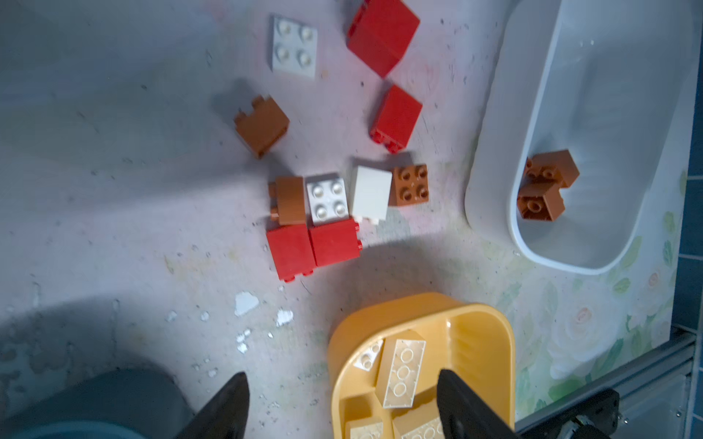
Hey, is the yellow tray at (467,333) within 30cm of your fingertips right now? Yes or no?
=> Yes
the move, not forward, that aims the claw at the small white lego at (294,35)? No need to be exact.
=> Left 3cm and up 13cm
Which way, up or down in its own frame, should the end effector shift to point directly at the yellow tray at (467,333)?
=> Down
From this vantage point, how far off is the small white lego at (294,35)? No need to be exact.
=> 18cm
